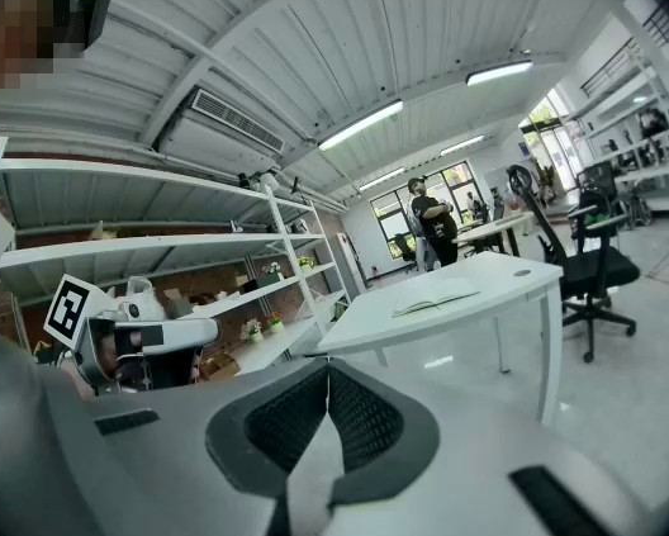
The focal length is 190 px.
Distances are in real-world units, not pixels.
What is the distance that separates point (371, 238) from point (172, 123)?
5.407 m

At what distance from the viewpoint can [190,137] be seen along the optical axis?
51.56 inches

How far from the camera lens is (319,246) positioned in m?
3.597

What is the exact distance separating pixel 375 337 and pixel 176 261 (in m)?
1.447

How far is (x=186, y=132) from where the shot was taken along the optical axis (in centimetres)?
123.1

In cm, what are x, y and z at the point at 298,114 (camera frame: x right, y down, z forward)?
(-44.0, -192.1, 199.5)

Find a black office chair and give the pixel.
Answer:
(586,245)

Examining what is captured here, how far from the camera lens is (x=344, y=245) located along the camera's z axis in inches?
140.25

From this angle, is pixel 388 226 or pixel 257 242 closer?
pixel 257 242

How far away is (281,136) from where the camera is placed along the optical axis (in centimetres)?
228.1

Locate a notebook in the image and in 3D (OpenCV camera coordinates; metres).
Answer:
(435, 300), at (0.341, 0.111, 0.604)

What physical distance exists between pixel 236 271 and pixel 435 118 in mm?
4231

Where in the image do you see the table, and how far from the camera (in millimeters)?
(478, 289), 530 millimeters

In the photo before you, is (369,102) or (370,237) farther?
(370,237)

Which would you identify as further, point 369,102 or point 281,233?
point 369,102

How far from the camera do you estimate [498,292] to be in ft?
1.469

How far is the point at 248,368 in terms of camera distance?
40.58 inches

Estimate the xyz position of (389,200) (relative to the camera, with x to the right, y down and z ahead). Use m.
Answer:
(1.692, -2.054, 5.578)

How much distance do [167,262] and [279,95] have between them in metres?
1.988

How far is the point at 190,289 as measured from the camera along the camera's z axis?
1402mm
